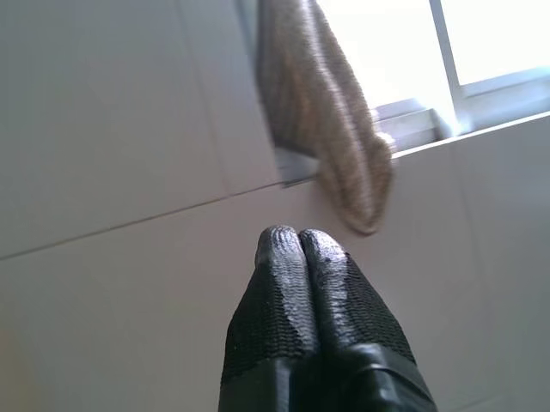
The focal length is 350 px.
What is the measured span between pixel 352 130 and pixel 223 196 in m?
0.117

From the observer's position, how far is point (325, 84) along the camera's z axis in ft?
0.934

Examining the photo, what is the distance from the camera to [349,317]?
6.1 centimetres

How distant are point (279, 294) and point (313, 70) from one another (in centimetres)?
26.4

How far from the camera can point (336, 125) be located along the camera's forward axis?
276mm

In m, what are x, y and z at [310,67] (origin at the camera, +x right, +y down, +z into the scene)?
(0.027, -0.117, 0.293)

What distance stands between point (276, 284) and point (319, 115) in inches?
9.58

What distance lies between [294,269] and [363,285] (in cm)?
1.4

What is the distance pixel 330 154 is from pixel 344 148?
13mm

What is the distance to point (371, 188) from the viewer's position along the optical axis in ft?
0.874

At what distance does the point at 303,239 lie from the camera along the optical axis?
3.25 inches

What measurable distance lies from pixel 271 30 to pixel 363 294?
31.2 cm

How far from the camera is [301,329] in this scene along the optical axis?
6.0 cm

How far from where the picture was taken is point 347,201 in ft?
0.867

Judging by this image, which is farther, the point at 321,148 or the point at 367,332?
the point at 321,148

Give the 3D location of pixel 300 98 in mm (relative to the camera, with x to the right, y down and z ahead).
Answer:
(19, -93, 302)

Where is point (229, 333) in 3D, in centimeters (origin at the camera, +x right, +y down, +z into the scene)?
(-0.9, 2.4, 6.5)

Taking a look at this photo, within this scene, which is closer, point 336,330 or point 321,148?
point 336,330

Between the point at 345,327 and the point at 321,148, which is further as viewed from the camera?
the point at 321,148

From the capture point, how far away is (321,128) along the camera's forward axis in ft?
0.944

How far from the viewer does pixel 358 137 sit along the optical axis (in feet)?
0.918
